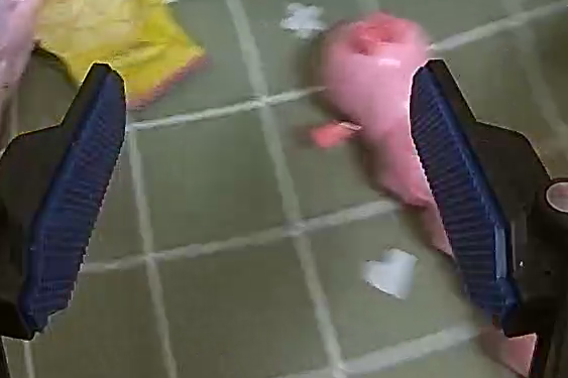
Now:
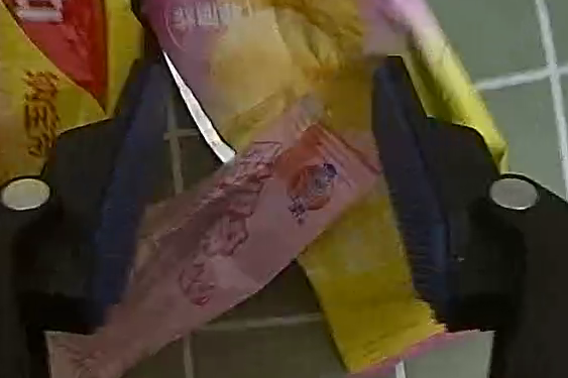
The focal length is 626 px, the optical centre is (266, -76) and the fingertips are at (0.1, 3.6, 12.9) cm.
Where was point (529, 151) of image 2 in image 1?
[216, 42]
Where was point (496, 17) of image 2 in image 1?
out of view
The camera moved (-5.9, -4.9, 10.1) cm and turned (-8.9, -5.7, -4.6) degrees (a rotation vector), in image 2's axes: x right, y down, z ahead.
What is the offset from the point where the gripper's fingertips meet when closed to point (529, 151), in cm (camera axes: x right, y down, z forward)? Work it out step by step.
In image 1: (216, 42)
Lens distortion: too large to triangulate
Estimated depth ≈ 13.4 cm
Right of the camera ≈ 6.3 cm
Down from the camera ≈ 5.5 cm
Offset = (right, down, depth) - fingertips = (6.3, 5.5, 13.4) - (0.1, 3.6, 12.9) = (6.2, 1.9, 0.5) cm
Would closing now pinch that exact spot? no
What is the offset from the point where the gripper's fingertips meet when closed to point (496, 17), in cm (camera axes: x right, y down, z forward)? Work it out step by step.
In image 1: out of view, so can't triangulate
Estimated depth ≈ 13.5 cm
Right of the camera ≈ 5.2 cm
Down from the camera ≈ 2.1 cm
Offset = (right, down, depth) - fingertips = (5.2, 2.1, 13.5) - (0.1, 3.6, 12.9) = (5.1, -1.5, 0.6) cm
Would closing now pinch that exact spot? no
